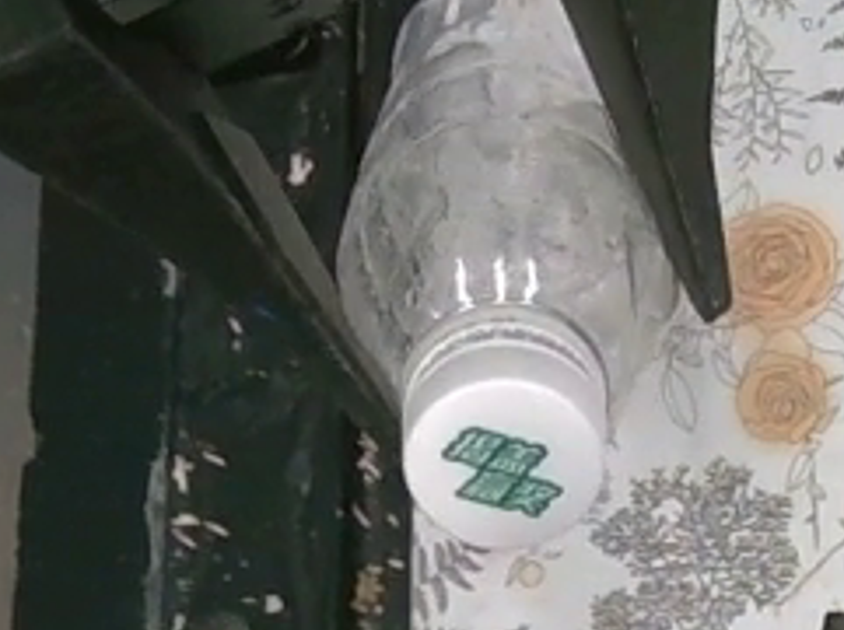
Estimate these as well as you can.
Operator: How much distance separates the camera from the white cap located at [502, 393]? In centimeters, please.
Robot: 19.2 cm
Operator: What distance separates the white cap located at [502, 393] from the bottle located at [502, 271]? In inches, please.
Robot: 1.4 in
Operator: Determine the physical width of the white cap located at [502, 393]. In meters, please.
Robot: 0.028 m
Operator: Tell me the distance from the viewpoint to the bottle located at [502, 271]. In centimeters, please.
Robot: 22.0 cm
